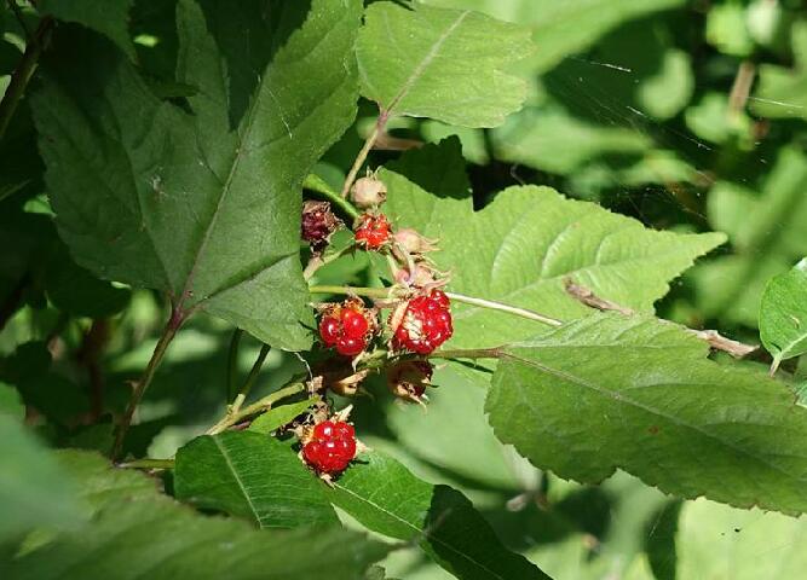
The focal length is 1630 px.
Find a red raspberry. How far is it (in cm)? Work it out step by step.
Position in the image: (425, 324)
Edge pixels: (404, 349), (445, 295)
Apparent size = √((445 − 404)² + (349 − 295)²) = 68 px
Actual size ≈ 1.2 cm
Distance from the camera = focal length × actual size ÷ apparent size = 1630 × 1.2 ÷ 68 = 28.8 cm
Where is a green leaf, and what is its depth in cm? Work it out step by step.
Position in the image: (539, 254)
Edge pixels: (388, 213), (718, 244)
Apparent size = √((718 − 388)² + (244 − 213)²) = 331 px
Actual size ≈ 7.2 cm
Distance from the camera = focal length × actual size ÷ apparent size = 1630 × 7.2 ÷ 331 = 35.5 cm
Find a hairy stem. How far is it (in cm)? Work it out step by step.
Position in the image: (148, 376)
Edge pixels: (113, 459), (179, 308)
Apparent size = √((179 − 113)² + (459 − 308)²) = 165 px
Actual size ≈ 2.9 cm
Distance from the camera = focal length × actual size ÷ apparent size = 1630 × 2.9 ÷ 165 = 28.6 cm
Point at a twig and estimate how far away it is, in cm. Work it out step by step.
Position in the image: (627, 312)
Edge pixels: (564, 283), (750, 353)
Apparent size = √((750 − 564)² + (353 − 283)²) = 199 px
Actual size ≈ 4.3 cm
Distance from the camera = focal length × actual size ÷ apparent size = 1630 × 4.3 ÷ 199 = 35.2 cm
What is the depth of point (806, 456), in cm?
28.1
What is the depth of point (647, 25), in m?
0.479
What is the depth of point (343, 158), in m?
0.393
